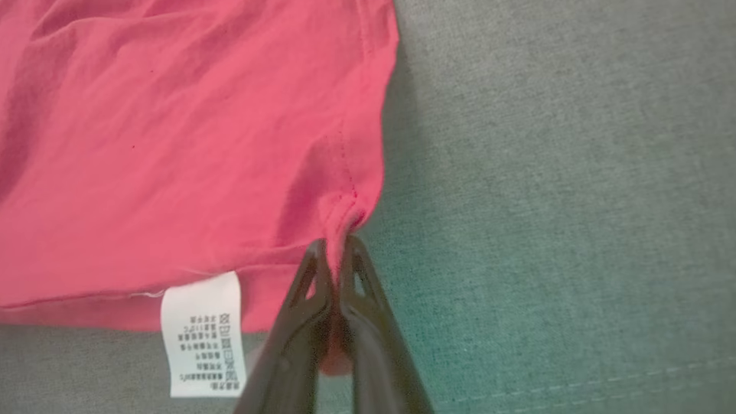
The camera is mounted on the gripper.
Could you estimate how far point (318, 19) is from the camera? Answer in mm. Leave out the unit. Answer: 178
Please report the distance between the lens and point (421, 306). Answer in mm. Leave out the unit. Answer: 142
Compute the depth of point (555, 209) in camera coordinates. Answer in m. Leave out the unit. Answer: 0.141
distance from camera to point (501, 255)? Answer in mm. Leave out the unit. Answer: 141
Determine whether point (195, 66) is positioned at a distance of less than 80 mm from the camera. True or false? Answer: False.
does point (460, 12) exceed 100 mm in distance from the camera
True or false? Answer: True.
